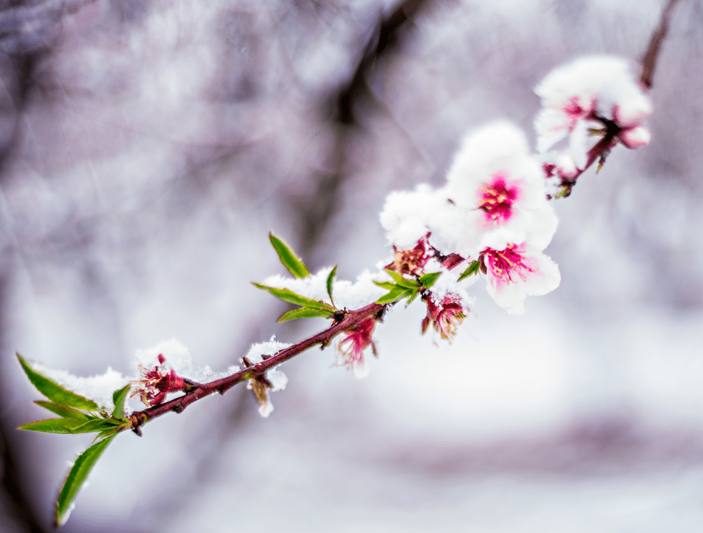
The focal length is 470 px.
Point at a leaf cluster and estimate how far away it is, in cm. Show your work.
Pixel: (73, 424)
Edges: (18, 354), (67, 518)
Apparent size = √((67 − 18)² + (518 − 354)²) = 171 px
True size ≈ 5.2 cm
Depth = focal length × true size ÷ apparent size = 470 × 5.2 ÷ 171 = 14.3 cm
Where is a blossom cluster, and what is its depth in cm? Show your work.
Pixel: (483, 219)
Edges: (464, 140), (514, 313)
Apparent size = √((514 − 464)² + (313 − 140)²) = 180 px
True size ≈ 5.5 cm
Depth = focal length × true size ÷ apparent size = 470 × 5.5 ÷ 180 = 14.4 cm
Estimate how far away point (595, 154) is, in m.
0.140
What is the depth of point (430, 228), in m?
0.146
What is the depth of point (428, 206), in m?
0.150
